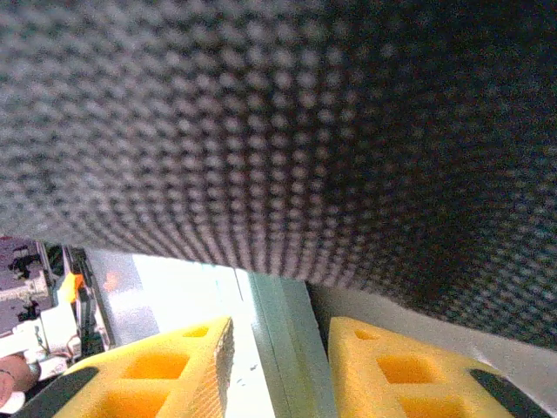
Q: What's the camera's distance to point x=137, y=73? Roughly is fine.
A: Approximately 45 millimeters.
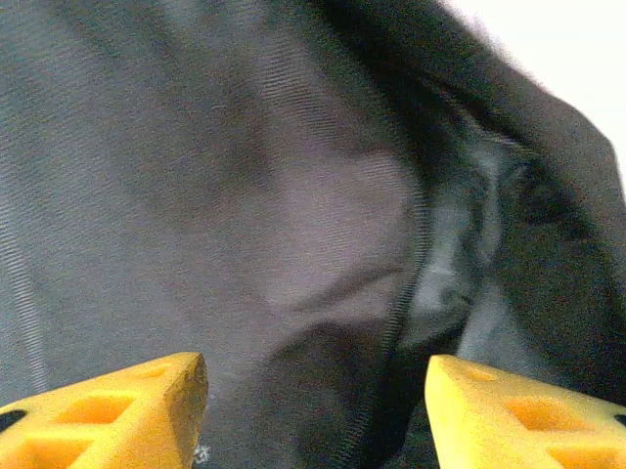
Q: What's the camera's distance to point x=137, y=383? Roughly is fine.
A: Approximately 74 millimeters.
